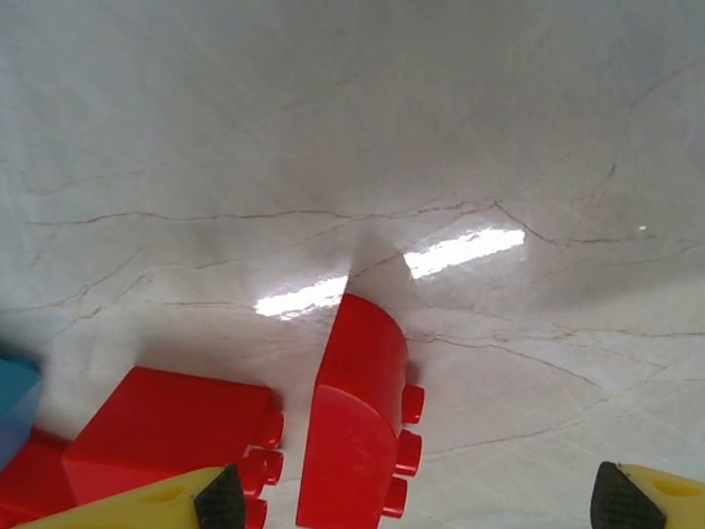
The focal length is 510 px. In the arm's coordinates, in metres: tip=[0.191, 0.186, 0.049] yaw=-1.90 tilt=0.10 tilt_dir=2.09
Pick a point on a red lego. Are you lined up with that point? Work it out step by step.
Red lego: at (358, 446)
Where the gripper would land: (426, 353)
Error right in the image ≈ -0.013 m
Error up in the image ≈ -0.001 m
Image right, in the arm's axes = (cos(yaw), sin(yaw)) = (cos(-1.90), sin(-1.90)) = (-0.323, -0.946)
Image up, in the arm's axes = (-sin(yaw), cos(yaw)) = (0.946, -0.323)
Move = error right × image right + error up × image up = -0.013 × (-0.323, -0.946) + (-0.001) × (0.946, -0.323) = (0.003, 0.013) m
Goal = tip + move = (0.191, 0.186) + (0.003, 0.013) = (0.194, 0.199) m
Distance to move = √(0.003² + 0.013²) = 0.013 m
Lined up (within 0.02 m)? 0.013 < 0.02, so yes
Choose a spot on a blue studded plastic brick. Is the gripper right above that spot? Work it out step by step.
Blue studded plastic brick: at (23, 398)
Where the gripper would land: (426, 353)
Error right in the image ≈ -0.105 m
Error up in the image ≈ -0.009 m
Image right, in the arm's axes = (cos(yaw), sin(yaw)) = (cos(-1.90), sin(-1.90)) = (-0.323, -0.946)
Image up, in the arm's axes = (-sin(yaw), cos(yaw)) = (0.946, -0.323)
Move = error right × image right + error up × image up = -0.105 × (-0.323, -0.946) + (-0.009) × (0.946, -0.323) = (0.025, 0.102) m
Goal = tip + move = (0.191, 0.186) + (0.025, 0.102) = (0.216, 0.288) m
Distance to move = √(0.025² + 0.102²) = 0.105 m
Lined up (within 0.02 m)? 0.105 ≥ 0.02, so no
